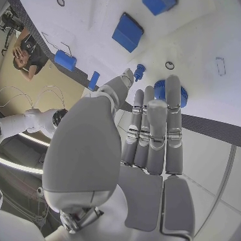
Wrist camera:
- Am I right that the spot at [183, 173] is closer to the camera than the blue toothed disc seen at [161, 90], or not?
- nope
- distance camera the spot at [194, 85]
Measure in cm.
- about 8.6 cm
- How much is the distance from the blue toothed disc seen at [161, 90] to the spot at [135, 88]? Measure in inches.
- about 3.1 in
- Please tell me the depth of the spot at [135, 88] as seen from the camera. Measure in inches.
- about 7.6 in
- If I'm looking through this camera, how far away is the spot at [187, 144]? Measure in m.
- about 0.719 m
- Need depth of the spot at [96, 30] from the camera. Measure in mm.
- about 88 mm
